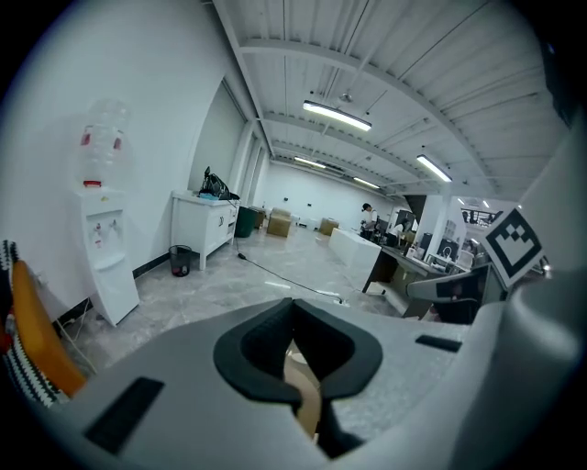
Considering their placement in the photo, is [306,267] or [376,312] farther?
[306,267]

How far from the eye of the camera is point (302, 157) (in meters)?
4.486

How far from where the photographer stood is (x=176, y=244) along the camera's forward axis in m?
1.311

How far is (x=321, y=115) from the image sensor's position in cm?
235.1

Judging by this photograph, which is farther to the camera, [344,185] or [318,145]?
[344,185]

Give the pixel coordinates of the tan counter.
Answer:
(305, 390)

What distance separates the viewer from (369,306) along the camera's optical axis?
1524 mm

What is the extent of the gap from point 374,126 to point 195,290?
3.791 m

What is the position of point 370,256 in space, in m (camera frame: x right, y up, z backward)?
(1.657, -0.515, -2.714)

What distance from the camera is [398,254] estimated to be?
4.540ft

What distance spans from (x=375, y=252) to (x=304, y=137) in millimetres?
3590

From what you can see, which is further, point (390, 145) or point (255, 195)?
point (255, 195)

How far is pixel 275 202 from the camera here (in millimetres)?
4708

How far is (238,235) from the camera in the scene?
2.770 meters

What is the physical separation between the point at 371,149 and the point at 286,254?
10.578 ft

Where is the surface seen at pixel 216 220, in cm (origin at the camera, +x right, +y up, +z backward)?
(-88.1, 13.7, -150.5)

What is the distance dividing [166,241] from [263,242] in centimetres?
182.2

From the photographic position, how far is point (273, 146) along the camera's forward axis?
13.855ft
